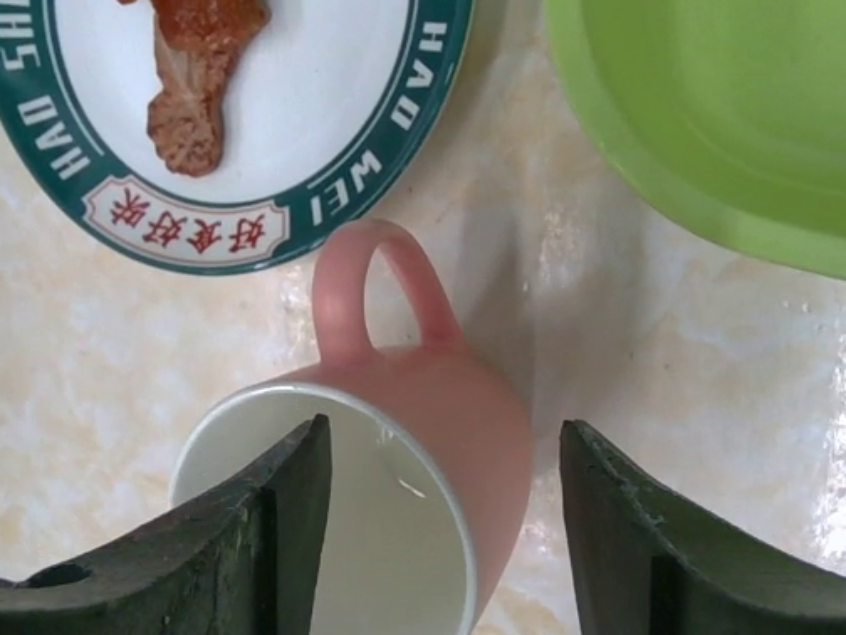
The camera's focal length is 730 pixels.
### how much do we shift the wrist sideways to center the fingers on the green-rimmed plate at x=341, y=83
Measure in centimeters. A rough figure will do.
Best guess: 4 cm to the left.

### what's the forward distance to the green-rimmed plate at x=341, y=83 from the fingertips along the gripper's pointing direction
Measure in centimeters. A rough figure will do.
It's 15 cm.

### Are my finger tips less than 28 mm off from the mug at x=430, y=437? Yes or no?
Yes.

